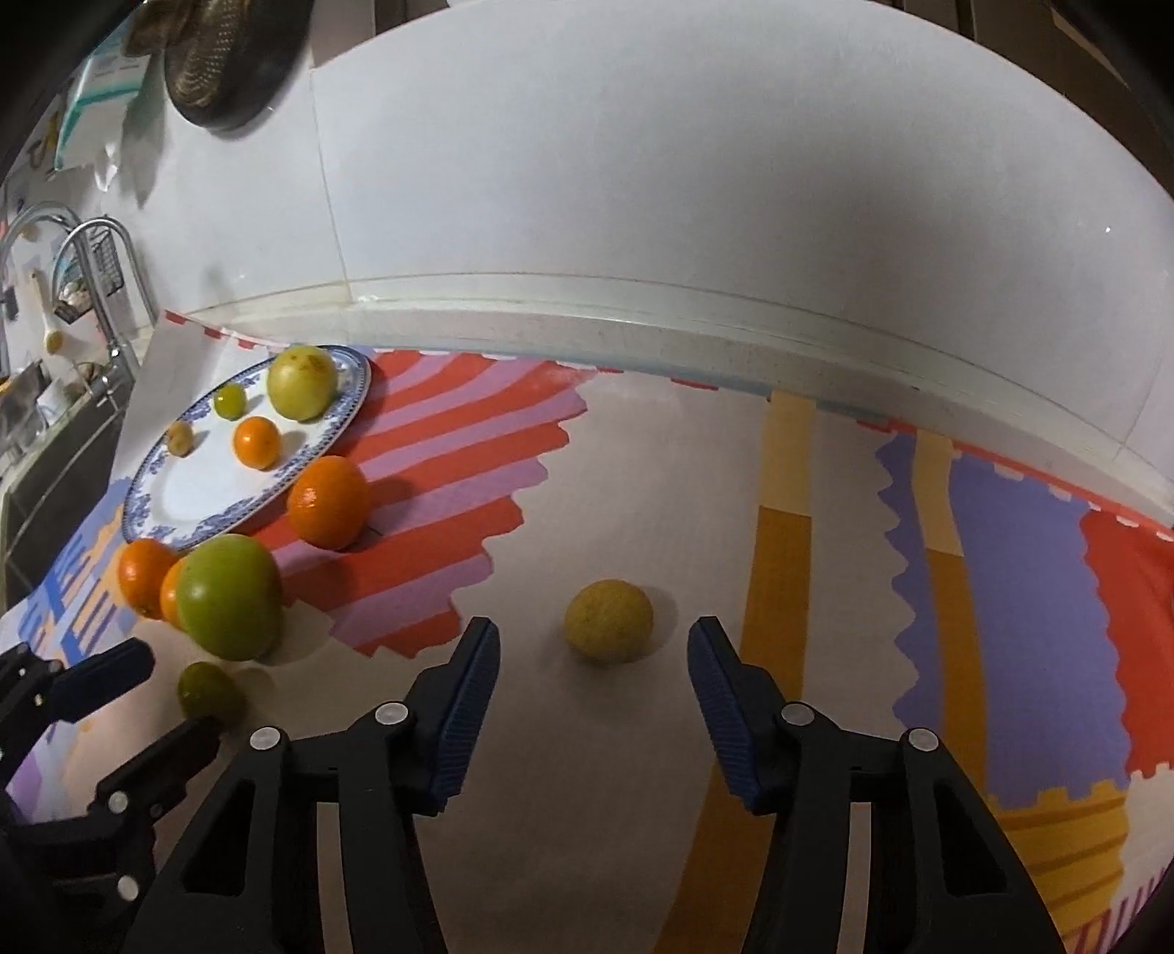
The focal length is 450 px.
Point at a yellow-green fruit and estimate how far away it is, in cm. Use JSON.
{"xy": [609, 617], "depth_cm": 13.4}
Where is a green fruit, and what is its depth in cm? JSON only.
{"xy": [230, 581], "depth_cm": 11.7}
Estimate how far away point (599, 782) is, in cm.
11.6
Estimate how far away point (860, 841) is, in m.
0.09
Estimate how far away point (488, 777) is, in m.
0.12
